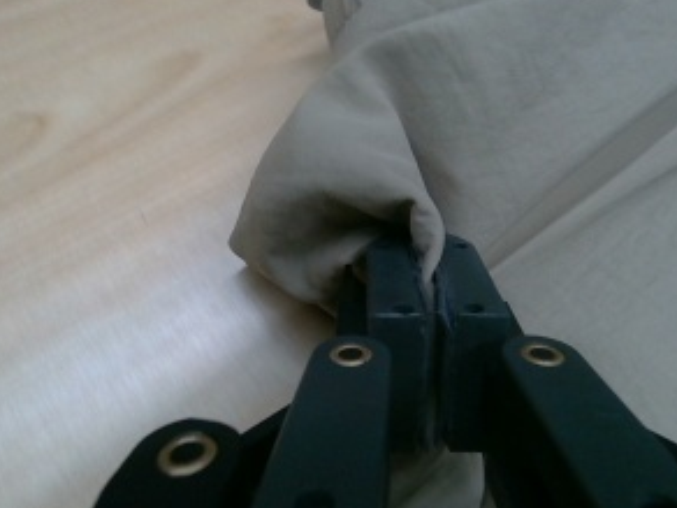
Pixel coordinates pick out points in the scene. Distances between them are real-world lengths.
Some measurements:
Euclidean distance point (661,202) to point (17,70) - 20.3 centimeters
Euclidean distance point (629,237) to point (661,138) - 4.8 centimeters
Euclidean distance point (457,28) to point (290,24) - 9.1 centimeters
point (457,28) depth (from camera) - 10.7 centimeters
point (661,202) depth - 14.6 centimeters
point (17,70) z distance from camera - 16.2 centimeters
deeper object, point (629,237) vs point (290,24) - point (290,24)
